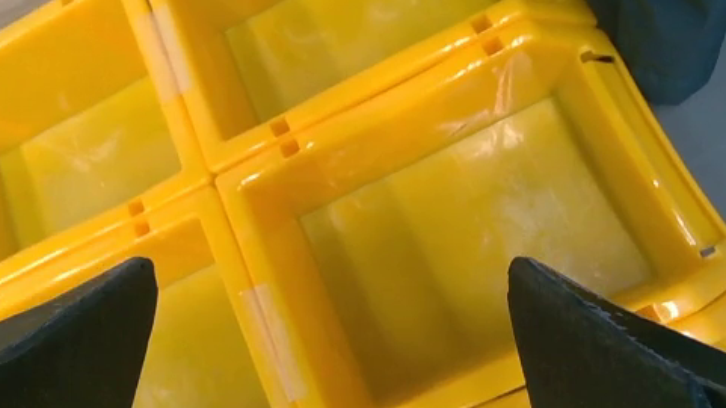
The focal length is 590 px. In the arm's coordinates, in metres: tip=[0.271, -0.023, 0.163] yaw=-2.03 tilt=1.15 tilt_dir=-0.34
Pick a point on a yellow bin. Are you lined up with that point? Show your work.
Yellow bin: at (255, 147)
Going straight down, the gripper lands at: (411, 308)
Offset right in the image ≈ -0.051 m
Offset up in the image ≈ 0.060 m
Image right, in the arm's axes = (cos(yaw), sin(yaw)) = (cos(-2.03), sin(-2.03)) = (-0.443, -0.896)
Image up, in the arm's axes = (-sin(yaw), cos(yaw)) = (0.896, -0.443)
Move = offset right × image right + offset up × image up = -0.051 × (-0.443, -0.896) + 0.060 × (0.896, -0.443) = (0.076, 0.019) m
Goal = tip + move = (0.271, -0.023) + (0.076, 0.019) = (0.347, -0.004) m
Distance to move = √(0.076² + 0.019²) = 0.078 m
Lined up (within 0.02 m)? 0.078 ≥ 0.02, so no
